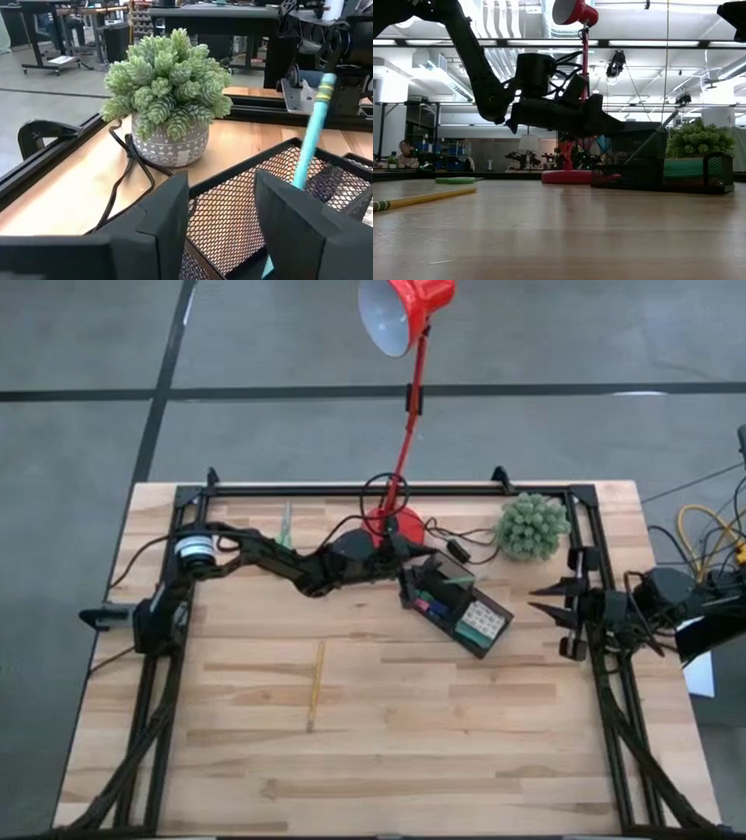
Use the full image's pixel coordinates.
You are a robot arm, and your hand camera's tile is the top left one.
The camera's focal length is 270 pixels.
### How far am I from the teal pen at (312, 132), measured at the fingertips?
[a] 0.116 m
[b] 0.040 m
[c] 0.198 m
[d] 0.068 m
d

